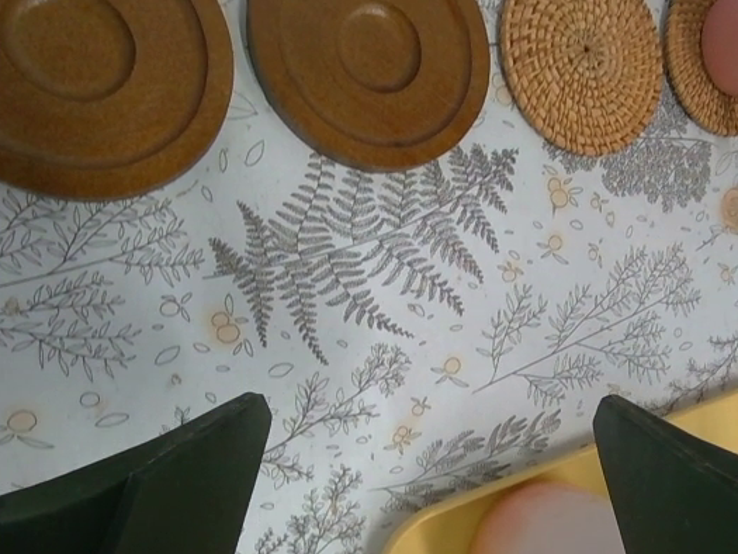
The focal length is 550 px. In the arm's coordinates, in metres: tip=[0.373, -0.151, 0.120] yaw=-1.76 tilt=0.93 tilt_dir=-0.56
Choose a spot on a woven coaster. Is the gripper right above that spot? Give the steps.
Woven coaster: at (581, 63)
Spot straight below the gripper: (327, 370)
Error right in the image ≈ 0.132 m
Error up in the image ≈ 0.159 m
Image right, in the arm's axes = (cos(yaw), sin(yaw)) = (cos(-1.76), sin(-1.76)) = (-0.188, -0.982)
Image up, in the arm's axes = (-sin(yaw), cos(yaw)) = (0.982, -0.188)
Move = error right × image right + error up × image up = 0.132 × (-0.188, -0.982) + 0.159 × (0.982, -0.188) = (0.131, -0.160) m
New position = tip + move = (0.373, -0.151) + (0.131, -0.160) = (0.504, -0.311) m
Distance to move = √(0.131² + (-0.160)²) = 0.207 m
Lined up (within 0.02 m)? 0.207 ≥ 0.02, so no
